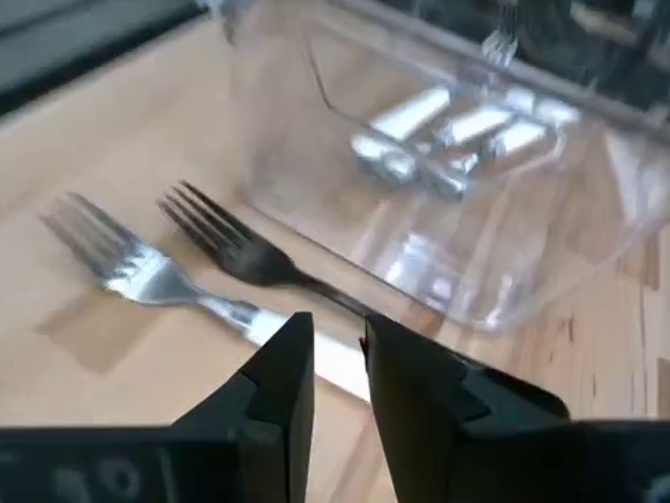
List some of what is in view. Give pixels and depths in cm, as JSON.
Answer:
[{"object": "white-handled fork", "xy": [148, 273], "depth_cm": 17.1}]

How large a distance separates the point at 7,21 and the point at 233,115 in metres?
0.164

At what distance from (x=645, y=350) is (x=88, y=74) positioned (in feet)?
1.027

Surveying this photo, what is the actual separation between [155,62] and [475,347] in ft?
0.786

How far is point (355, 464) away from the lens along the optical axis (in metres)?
0.148

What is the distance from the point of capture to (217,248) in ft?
0.614

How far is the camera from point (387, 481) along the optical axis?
5.78 inches

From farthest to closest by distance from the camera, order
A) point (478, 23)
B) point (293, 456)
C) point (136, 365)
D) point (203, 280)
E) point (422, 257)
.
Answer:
point (478, 23) → point (422, 257) → point (203, 280) → point (136, 365) → point (293, 456)

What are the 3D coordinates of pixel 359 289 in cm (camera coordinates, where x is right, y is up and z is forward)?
(1.0, -1.6, 19.3)

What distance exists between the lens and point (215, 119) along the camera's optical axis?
0.800ft

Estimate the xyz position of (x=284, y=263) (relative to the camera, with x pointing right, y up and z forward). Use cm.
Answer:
(-2.2, -0.5, 18.9)

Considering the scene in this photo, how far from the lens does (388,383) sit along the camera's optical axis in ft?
0.285

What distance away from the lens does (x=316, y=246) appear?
0.667 feet

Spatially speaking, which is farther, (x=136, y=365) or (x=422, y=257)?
(x=422, y=257)

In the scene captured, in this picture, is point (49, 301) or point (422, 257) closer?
point (49, 301)

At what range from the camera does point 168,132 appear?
0.756 feet

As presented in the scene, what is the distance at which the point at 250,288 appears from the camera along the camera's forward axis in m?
0.182

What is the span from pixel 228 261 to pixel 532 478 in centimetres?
15.4
